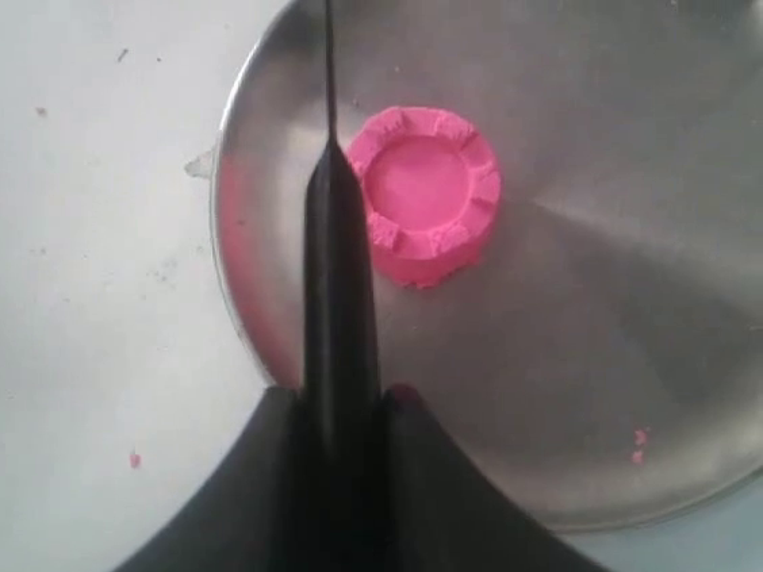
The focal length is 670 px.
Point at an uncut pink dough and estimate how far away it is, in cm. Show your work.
Pixel: (426, 194)
Edges: (409, 107), (451, 274)
Size in pixels = √((451 − 409)² + (274 − 107)²) = 172 px
True size ≈ 7.0 cm
Distance = focal length × true size ÷ size in pixels = 670 × 7.0 ÷ 172 = 27.3 cm
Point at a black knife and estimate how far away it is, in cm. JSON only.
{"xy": [333, 245], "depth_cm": 12.9}
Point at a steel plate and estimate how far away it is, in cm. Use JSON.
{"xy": [656, 271], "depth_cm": 27.7}
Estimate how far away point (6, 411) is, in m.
0.292
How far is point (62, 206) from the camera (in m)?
0.314
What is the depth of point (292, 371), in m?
0.274
